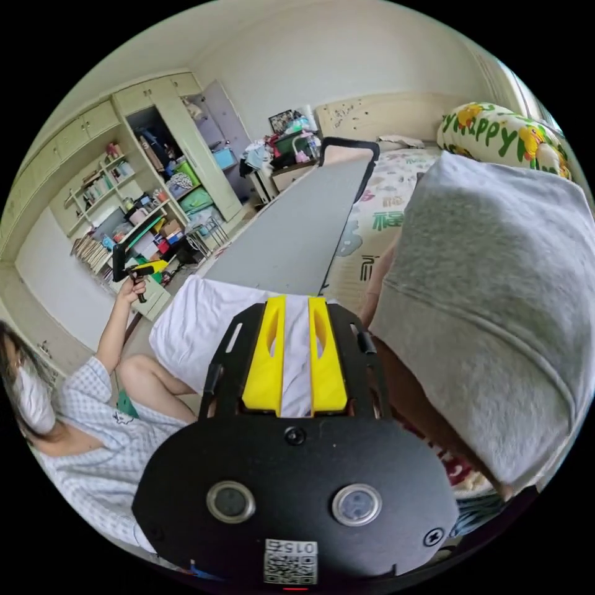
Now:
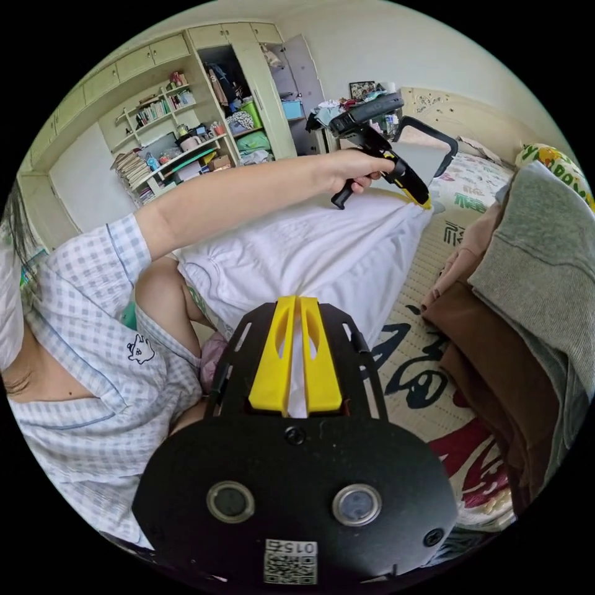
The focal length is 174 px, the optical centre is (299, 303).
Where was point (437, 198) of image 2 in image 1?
[356, 229]
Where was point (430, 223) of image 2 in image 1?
[348, 265]
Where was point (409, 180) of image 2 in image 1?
moved
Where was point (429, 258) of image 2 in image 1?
[347, 305]
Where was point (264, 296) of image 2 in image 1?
hidden
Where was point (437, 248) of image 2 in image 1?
[354, 291]
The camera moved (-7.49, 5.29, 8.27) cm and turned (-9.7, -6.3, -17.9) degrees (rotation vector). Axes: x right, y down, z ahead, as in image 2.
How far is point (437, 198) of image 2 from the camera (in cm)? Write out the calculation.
Match in image 1: (356, 229)
Lens distortion: too large to triangulate
Depth by eye ≈ 30.7 cm
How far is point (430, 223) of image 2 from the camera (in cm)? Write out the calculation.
Match in image 1: (348, 265)
Lens distortion: too large to triangulate
Depth by eye ≈ 25.9 cm
